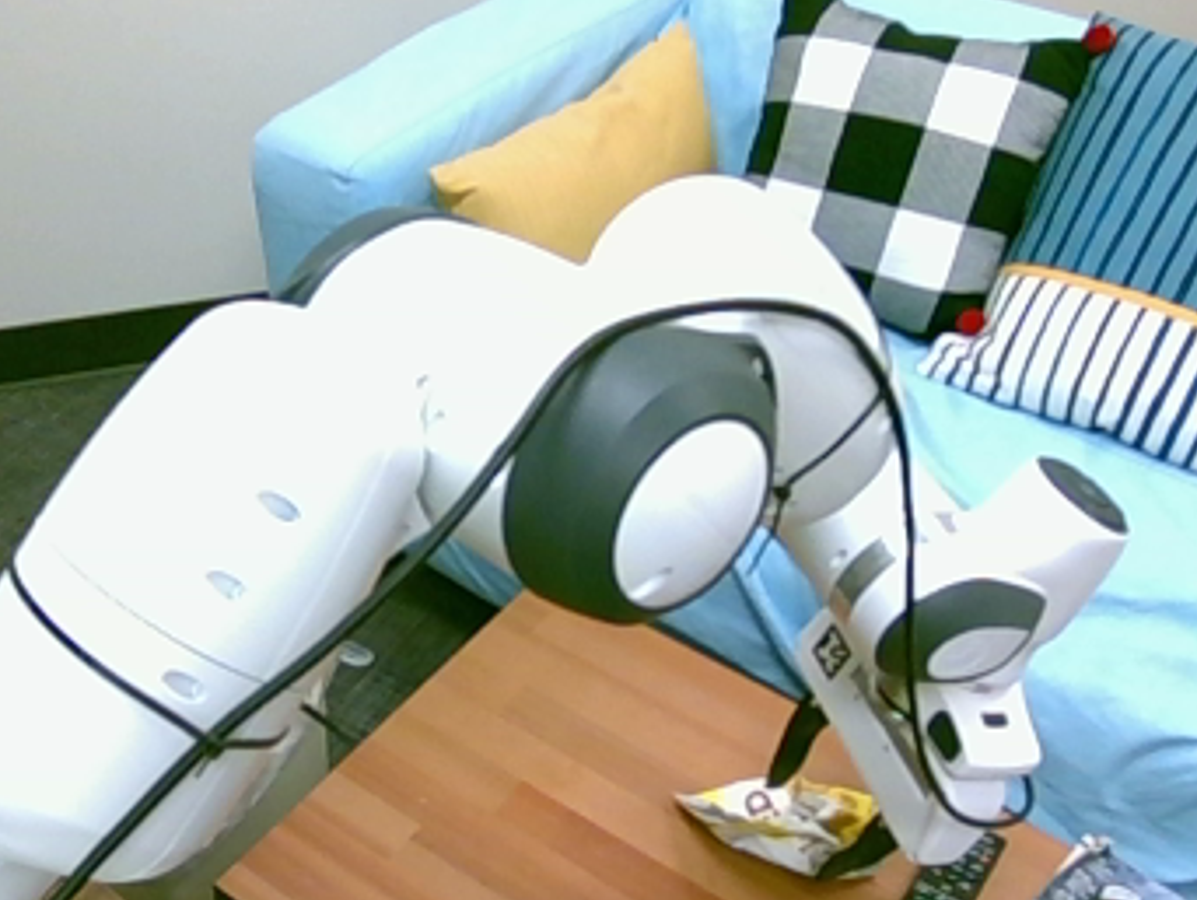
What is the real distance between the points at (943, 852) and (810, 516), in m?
0.39
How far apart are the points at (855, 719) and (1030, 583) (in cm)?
20.2
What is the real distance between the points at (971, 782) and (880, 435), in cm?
37.0
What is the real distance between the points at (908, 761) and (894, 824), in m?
0.04
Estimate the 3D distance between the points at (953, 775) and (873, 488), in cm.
32.1
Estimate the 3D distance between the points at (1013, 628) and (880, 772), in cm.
18.7
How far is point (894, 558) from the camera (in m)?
0.77
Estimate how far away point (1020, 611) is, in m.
0.77
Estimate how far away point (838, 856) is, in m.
0.98
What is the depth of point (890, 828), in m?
0.93
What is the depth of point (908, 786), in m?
0.91
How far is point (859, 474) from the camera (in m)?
0.58
